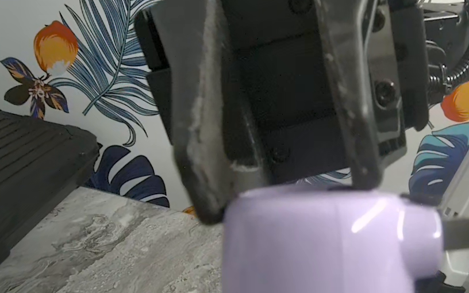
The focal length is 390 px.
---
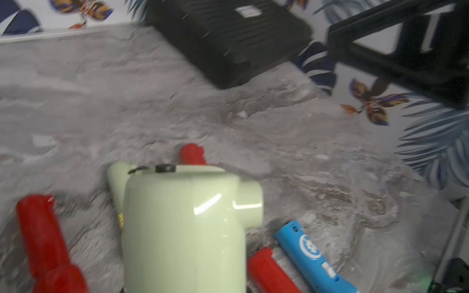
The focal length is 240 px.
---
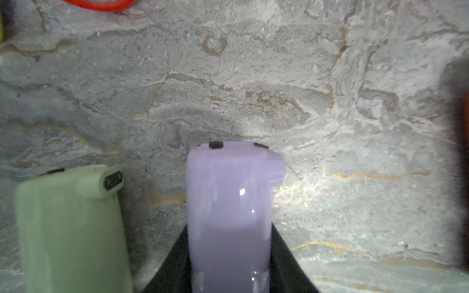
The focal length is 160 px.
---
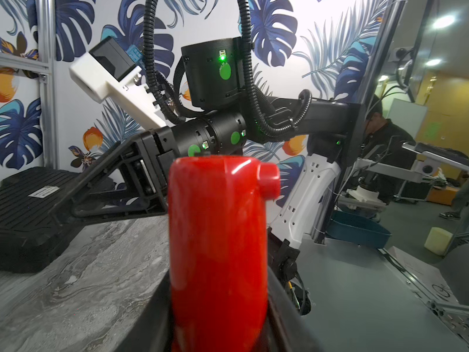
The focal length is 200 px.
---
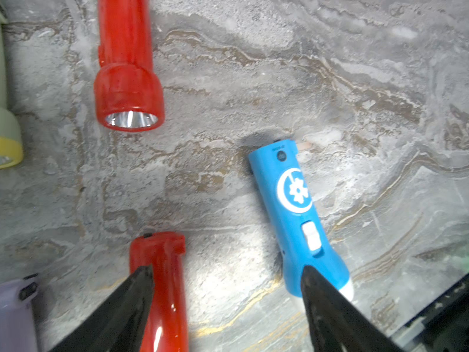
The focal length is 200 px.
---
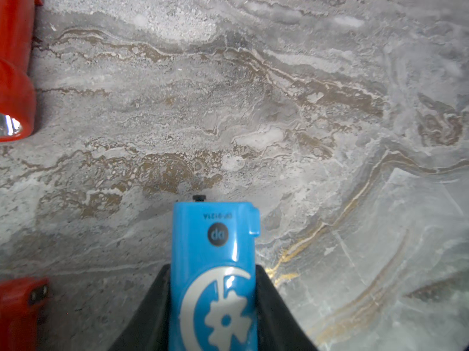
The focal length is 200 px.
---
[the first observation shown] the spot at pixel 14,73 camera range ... 77.8 centimetres
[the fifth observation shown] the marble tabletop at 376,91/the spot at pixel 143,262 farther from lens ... The marble tabletop at 376,91
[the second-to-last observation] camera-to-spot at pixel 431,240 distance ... 21.0 centimetres
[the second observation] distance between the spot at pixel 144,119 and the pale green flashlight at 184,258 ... 37.6 centimetres
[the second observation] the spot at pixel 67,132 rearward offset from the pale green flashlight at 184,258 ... 26.5 centimetres
